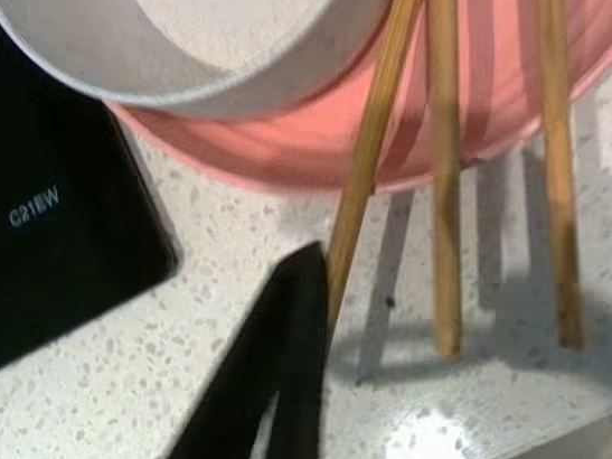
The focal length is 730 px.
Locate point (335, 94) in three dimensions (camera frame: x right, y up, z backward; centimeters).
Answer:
(1.0, 4.2, -23.5)

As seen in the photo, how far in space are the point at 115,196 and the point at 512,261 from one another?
0.451 ft

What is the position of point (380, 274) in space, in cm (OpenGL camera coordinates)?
(2.5, -1.5, -24.0)

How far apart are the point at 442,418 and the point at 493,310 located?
0.039m

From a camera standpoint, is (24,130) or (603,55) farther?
(24,130)

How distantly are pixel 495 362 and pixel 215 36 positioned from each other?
0.462ft

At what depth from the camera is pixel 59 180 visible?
0.272 m

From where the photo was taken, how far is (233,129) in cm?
24.4

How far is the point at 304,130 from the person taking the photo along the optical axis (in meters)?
0.239

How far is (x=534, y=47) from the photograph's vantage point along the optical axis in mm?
219

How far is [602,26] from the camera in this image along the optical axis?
0.665ft

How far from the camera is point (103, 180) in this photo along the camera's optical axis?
0.877 ft

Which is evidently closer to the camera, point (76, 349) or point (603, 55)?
point (603, 55)

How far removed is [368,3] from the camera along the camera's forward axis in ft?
0.671

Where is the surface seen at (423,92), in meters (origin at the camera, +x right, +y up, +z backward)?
(0.036, 0.042, -0.225)

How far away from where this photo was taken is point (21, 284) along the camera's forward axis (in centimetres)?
27.3

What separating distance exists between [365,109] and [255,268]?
0.072 meters

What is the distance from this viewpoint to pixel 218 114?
0.216 metres

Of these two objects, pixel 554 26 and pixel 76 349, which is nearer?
pixel 554 26

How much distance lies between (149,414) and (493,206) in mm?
143

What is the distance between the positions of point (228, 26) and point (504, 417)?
0.156 meters
